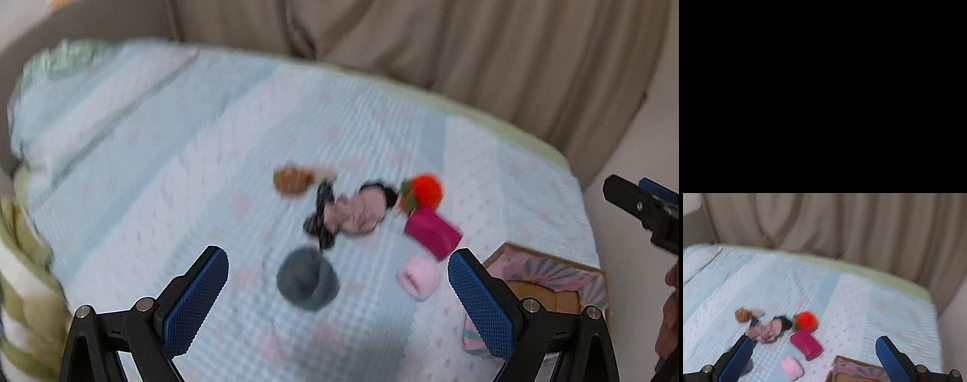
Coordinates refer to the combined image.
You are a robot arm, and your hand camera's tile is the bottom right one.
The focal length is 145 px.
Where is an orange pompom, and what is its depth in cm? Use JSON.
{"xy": [805, 320], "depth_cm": 48.6}
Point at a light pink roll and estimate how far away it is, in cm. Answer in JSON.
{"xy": [790, 367], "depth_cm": 39.0}
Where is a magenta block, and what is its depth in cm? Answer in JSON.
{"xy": [806, 344], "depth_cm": 42.6}
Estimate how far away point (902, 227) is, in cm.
58.3
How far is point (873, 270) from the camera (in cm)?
73.5
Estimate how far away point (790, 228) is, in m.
0.80
